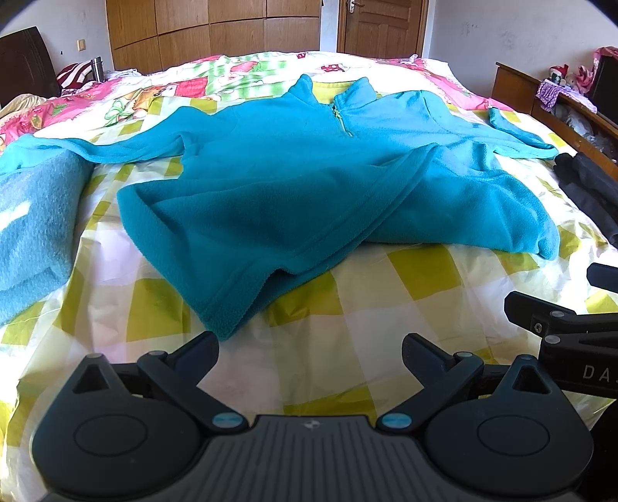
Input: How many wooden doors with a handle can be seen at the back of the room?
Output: Just one
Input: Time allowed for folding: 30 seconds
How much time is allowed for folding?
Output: The time allowed for folding is 30 seconds.
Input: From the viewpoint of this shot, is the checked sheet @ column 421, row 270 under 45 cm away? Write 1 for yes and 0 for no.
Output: 1
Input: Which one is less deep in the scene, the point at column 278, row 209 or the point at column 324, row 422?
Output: point at column 324, row 422
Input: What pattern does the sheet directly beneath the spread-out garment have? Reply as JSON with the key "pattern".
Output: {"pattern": "checked"}
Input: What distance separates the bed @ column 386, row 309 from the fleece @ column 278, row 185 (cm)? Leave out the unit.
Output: 12.1
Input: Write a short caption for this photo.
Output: A robot gripper reaches over a bed with a teal garment spread out on it.
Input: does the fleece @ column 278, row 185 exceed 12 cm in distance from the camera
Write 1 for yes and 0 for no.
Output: 1
